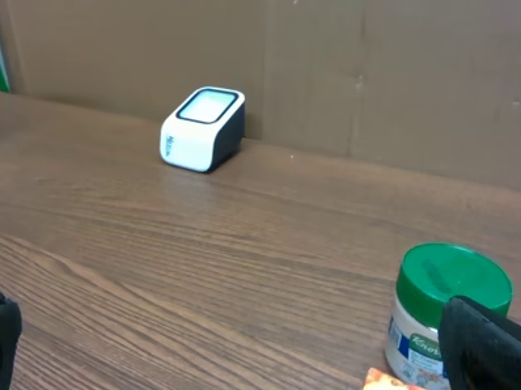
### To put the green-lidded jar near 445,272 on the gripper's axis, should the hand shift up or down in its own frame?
Shift down.

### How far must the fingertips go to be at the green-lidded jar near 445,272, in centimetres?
Around 22.7 centimetres to the green-lidded jar near 445,272.

